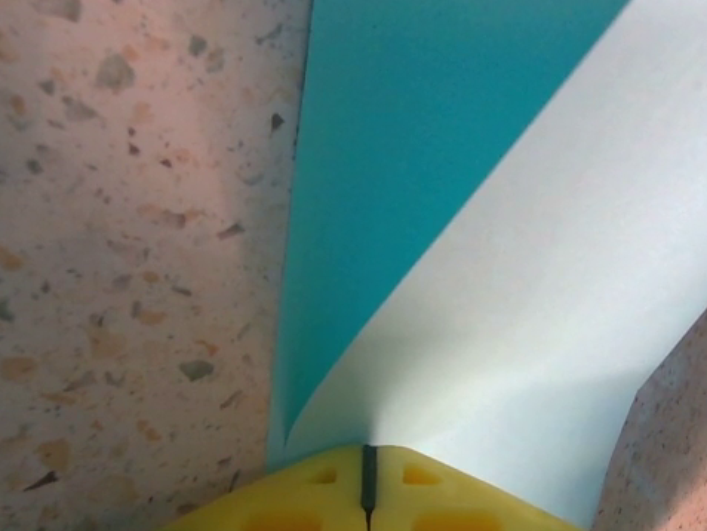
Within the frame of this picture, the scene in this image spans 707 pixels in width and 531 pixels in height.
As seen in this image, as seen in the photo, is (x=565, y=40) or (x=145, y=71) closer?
(x=145, y=71)

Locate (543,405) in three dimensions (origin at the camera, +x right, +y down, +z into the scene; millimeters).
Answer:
(41, 30, 125)

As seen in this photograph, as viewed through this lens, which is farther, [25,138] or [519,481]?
[519,481]

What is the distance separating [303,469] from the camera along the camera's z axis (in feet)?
0.263

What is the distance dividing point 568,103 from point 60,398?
3.52 inches

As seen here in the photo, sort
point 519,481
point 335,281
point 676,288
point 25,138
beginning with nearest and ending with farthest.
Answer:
point 25,138, point 335,281, point 519,481, point 676,288

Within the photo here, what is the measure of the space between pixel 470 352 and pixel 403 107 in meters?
0.047

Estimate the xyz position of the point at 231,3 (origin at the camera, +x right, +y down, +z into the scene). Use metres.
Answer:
(-0.013, -0.028, 0.063)

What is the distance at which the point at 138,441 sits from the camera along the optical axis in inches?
2.73

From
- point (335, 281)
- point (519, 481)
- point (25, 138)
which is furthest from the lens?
point (519, 481)

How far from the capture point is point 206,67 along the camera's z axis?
63 mm

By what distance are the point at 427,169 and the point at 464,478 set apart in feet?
0.141

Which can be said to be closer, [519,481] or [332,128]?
[332,128]

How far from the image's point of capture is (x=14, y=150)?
0.177ft

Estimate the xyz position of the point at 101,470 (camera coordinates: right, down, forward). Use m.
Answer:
(-0.029, 0.024, 0.067)

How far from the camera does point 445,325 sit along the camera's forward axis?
0.096m

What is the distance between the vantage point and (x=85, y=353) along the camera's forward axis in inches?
2.47

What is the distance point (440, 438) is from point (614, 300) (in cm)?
5.7

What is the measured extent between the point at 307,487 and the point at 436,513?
0.017m

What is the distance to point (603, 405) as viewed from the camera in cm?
14.4

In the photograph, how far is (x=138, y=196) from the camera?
6.2 cm

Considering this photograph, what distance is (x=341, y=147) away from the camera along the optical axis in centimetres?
7.4

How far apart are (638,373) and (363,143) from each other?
0.117 metres
